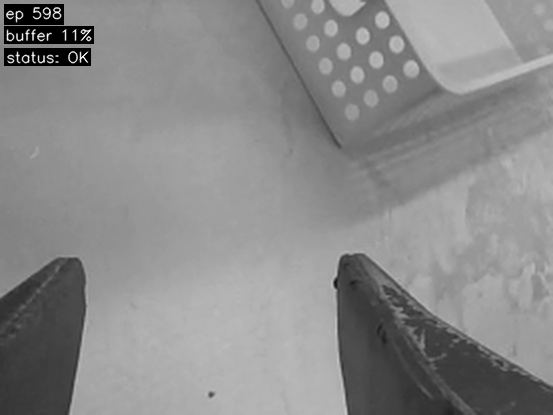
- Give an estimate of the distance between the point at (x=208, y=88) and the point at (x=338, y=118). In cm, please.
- About 8.0 cm
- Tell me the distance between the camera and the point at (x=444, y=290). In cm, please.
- About 44.8 cm
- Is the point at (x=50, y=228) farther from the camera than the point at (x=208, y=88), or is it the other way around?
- The point at (x=208, y=88)
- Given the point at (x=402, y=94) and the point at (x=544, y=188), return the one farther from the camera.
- The point at (x=544, y=188)
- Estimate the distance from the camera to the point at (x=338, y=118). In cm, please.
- About 43.2 cm
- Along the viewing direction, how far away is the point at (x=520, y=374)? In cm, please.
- About 9.3 cm
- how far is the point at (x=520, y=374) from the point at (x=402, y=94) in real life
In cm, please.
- About 31.3 cm
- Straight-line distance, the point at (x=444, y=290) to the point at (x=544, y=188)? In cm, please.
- About 17.4 cm
